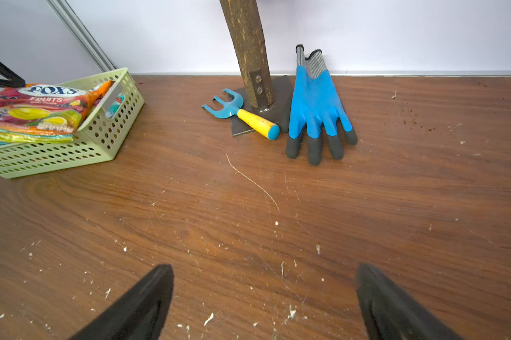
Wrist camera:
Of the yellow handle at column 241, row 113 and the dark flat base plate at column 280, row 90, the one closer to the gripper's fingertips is the yellow handle.
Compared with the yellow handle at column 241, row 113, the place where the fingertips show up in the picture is lower.
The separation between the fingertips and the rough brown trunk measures 31.5 cm.
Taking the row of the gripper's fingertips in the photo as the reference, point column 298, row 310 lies below it.
